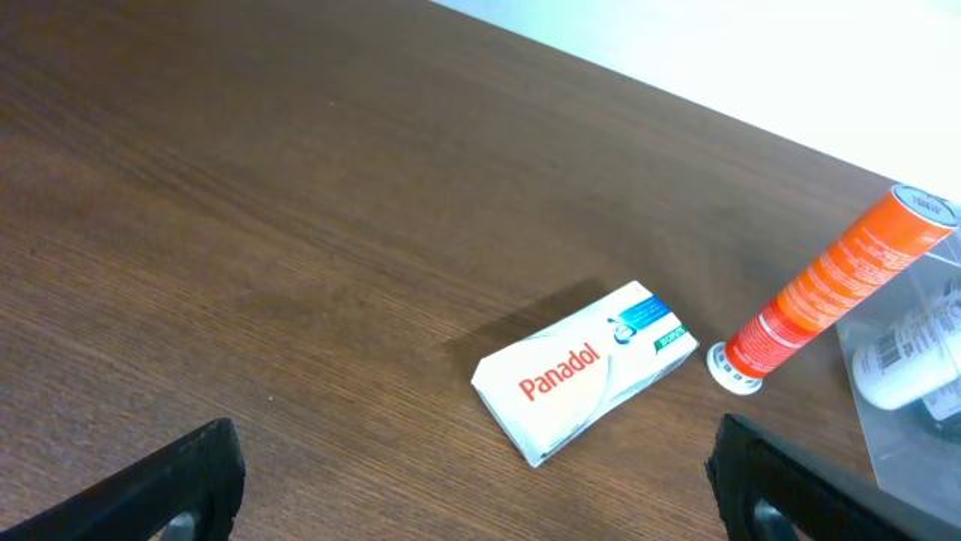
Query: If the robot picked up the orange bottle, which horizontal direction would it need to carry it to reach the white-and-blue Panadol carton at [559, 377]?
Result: left
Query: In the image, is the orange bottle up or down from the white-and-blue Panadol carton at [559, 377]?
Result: up
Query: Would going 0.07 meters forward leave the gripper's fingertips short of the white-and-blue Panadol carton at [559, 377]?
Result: Yes
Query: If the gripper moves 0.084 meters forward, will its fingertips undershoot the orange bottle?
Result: Yes
